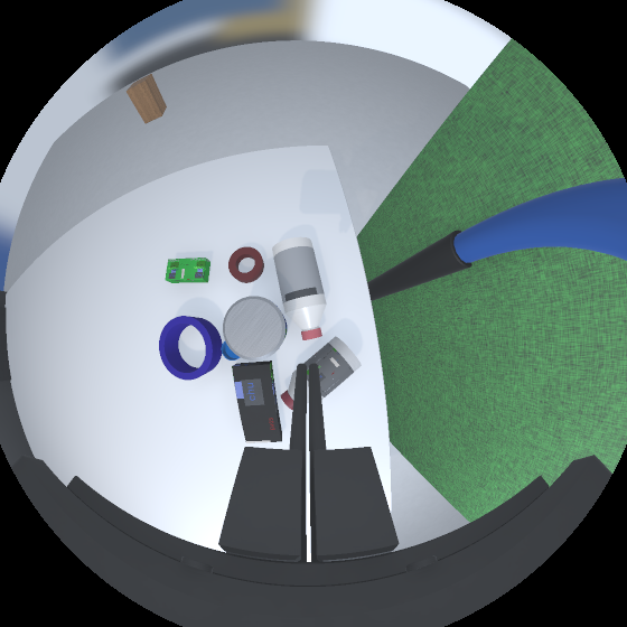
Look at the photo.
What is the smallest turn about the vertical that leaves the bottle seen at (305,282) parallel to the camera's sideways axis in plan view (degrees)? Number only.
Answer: 77
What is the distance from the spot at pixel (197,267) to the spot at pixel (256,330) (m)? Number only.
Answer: 0.177
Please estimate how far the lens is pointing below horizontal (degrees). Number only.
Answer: 83
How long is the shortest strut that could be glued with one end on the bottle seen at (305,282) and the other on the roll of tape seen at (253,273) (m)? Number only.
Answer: 0.020
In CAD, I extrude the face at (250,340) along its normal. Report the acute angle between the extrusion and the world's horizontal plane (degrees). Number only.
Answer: 90
